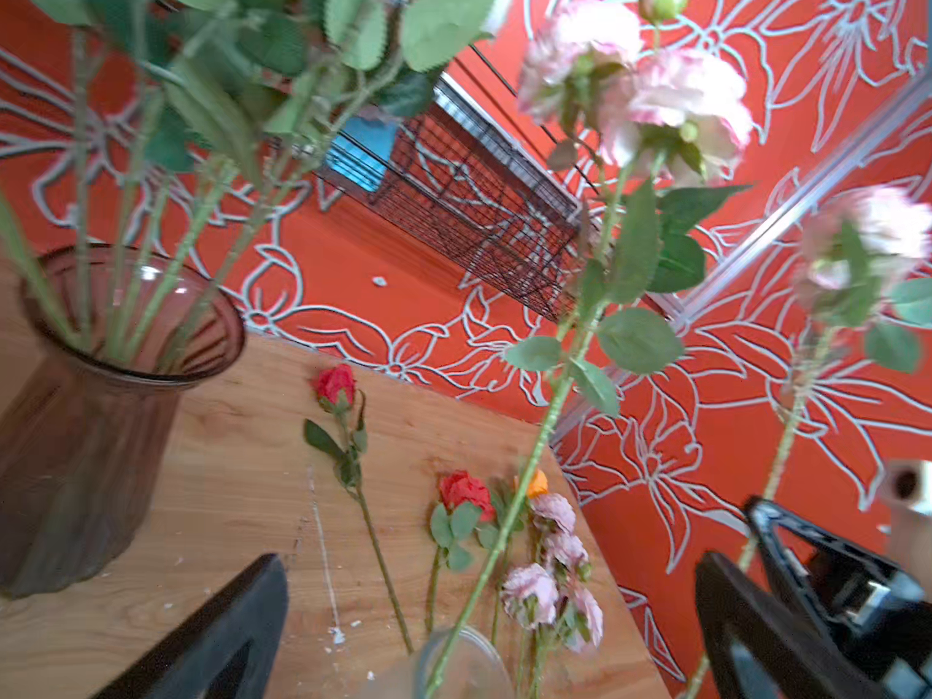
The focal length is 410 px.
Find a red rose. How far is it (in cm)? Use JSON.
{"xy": [460, 488], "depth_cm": 57.6}
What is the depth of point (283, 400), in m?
0.524
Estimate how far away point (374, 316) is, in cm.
65.9
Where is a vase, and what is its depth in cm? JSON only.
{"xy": [46, 501], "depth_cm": 23.7}
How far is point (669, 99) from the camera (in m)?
0.188
